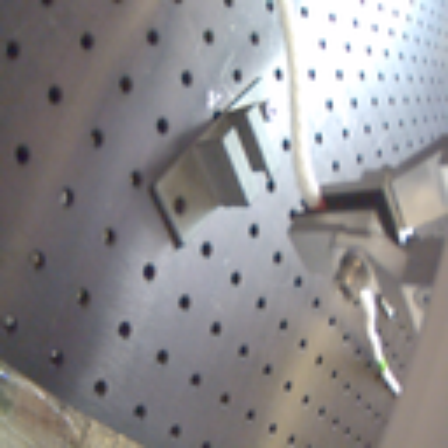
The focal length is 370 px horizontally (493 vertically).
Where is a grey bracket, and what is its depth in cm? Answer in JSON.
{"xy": [225, 166], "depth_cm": 17.5}
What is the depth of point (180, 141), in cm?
18.5
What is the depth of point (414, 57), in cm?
36.2
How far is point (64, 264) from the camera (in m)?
0.15
